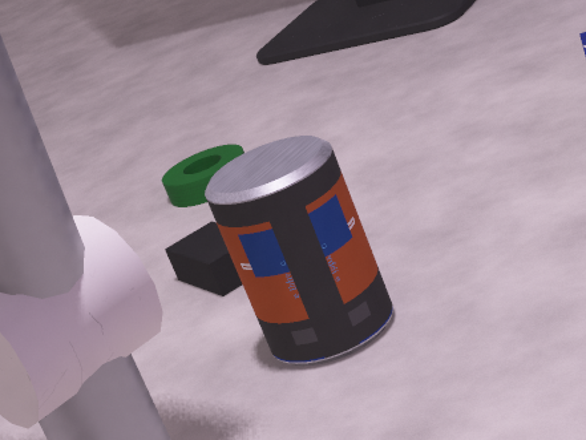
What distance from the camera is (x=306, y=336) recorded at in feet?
2.684

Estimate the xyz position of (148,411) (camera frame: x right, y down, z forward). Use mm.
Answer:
(-60, 79, 617)

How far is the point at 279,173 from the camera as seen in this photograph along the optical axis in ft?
2.609

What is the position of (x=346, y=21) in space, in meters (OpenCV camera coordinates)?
(0.050, -0.188, 1.434)

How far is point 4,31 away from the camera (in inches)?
83.83

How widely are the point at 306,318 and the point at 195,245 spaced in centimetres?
19.7

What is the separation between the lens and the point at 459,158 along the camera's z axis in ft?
3.390

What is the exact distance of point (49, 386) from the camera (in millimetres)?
576

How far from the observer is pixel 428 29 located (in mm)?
1339

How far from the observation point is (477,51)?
4.055 feet

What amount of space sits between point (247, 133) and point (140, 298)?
67.2cm

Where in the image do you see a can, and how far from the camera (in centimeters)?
(300, 250), 79.8 centimeters

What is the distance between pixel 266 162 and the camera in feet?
2.688

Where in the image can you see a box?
[205, 261]
